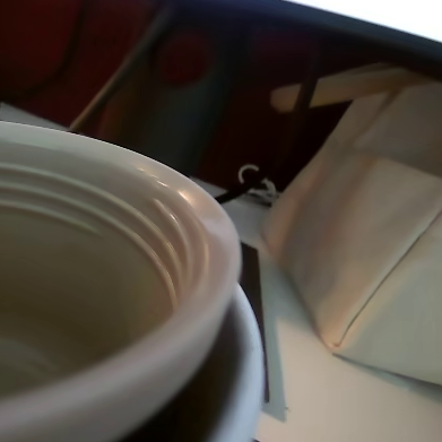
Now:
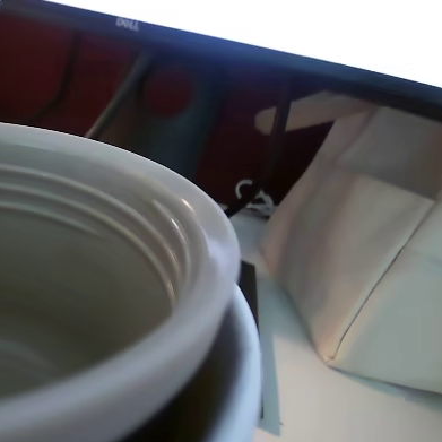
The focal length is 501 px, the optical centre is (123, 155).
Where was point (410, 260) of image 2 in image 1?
[428, 247]
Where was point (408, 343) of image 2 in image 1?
[418, 335]
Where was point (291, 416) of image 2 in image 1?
[296, 403]
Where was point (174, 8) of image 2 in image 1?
out of view
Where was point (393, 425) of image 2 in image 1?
[400, 420]
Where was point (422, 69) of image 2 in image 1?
out of view
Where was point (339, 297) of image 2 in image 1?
[349, 283]
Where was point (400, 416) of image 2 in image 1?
[407, 412]
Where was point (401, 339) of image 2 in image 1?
[412, 331]
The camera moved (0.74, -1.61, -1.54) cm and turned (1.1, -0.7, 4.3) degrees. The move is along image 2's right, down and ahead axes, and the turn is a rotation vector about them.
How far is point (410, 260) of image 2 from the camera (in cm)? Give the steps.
Match in image 1: (428, 247)
Lens distortion: too large to triangulate
Depth: about 22.5 cm
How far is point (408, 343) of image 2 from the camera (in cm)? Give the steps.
Match in image 1: (418, 335)
Lens distortion: too large to triangulate
Depth: about 23.1 cm
